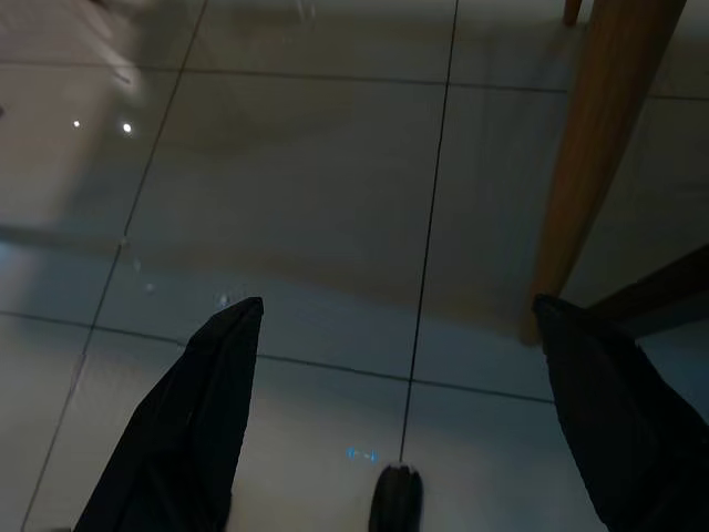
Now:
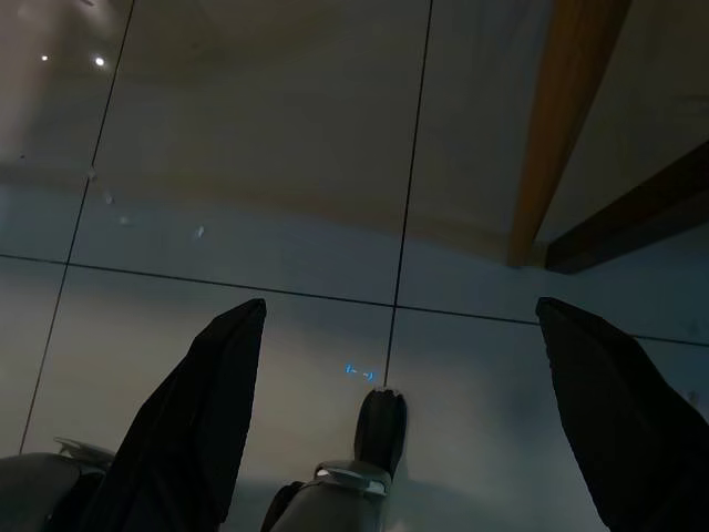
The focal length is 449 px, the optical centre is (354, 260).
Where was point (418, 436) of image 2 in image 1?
[433, 517]
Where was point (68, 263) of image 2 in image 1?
[93, 326]
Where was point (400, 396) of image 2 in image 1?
[416, 473]
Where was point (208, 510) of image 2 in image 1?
on the gripper
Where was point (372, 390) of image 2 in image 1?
[388, 467]
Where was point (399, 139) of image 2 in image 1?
[416, 218]
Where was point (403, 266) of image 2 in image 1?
[419, 341]
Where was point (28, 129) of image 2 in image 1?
[69, 198]
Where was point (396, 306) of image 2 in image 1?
[411, 380]
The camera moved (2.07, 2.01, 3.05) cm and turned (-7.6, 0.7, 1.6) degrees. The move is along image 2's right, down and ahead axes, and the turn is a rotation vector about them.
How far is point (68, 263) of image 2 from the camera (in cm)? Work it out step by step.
In image 1: (93, 326)
Lens distortion: small
Without the rotation = (93, 326) rotated by (7.6, -0.7, -1.6) degrees = (90, 274)
Shift in x = 90 - 68 = 22 px
Pixels from centre = 90 - 354 = -264 px
Depth = (focal length * move right - pixels from centre * move ahead) / shift = (449 * 2.07 - (-264) * 3.05) / 22 = (929.43 - (-805.2)) / 22 = 1734.63 / 22 = 78.8 cm
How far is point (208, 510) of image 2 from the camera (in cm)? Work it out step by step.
In image 1: it moves with the camera, so can't triangulate
Depth ~ 7.4 cm
